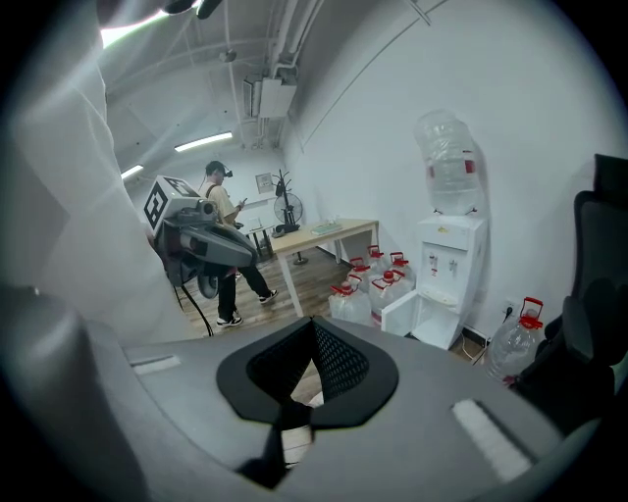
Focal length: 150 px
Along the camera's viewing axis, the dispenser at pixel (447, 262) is fifty-eight centimetres out.
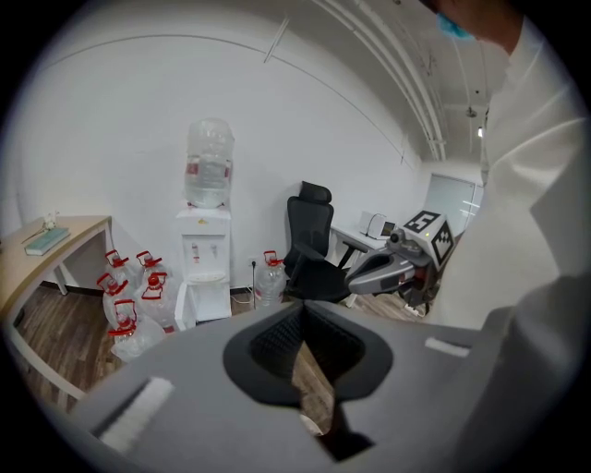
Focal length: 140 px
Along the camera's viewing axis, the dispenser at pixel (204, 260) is seventy-six centimetres out.
